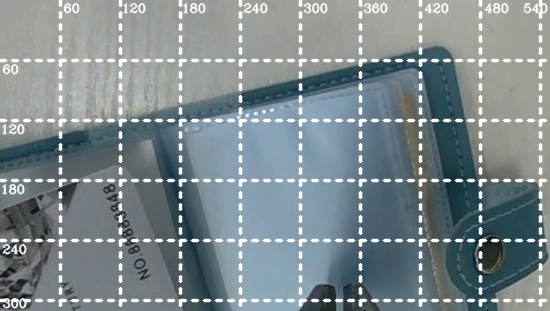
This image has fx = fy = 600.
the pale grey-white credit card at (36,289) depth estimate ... 5.4 inches
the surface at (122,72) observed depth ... 6.7 inches
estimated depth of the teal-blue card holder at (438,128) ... 6.4 inches
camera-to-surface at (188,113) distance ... 6.6 inches
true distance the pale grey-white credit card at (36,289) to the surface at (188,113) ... 2.3 inches
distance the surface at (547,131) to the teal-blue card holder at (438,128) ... 1.3 inches
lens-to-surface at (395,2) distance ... 6.4 inches
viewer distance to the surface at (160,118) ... 6.7 inches
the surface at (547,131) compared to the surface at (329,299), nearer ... the surface at (329,299)
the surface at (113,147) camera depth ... 6.6 inches
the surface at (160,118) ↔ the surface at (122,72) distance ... 0.6 inches
